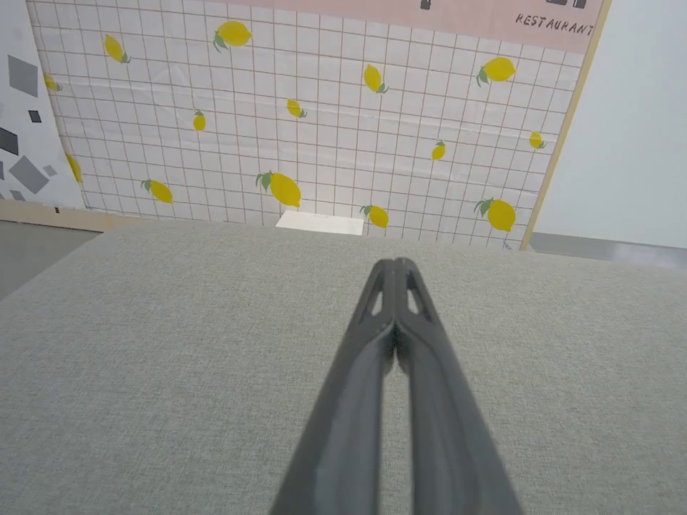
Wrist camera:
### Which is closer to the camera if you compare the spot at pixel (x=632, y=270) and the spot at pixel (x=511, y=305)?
the spot at pixel (x=511, y=305)

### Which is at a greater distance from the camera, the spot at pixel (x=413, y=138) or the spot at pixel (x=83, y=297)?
the spot at pixel (x=413, y=138)

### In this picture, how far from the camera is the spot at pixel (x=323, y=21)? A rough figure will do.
approx. 30 inches

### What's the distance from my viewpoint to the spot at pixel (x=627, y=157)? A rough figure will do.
approx. 38 inches

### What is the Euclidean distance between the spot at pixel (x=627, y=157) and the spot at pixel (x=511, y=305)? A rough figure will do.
approx. 40 inches

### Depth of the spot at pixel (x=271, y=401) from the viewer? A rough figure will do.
approx. 10 inches

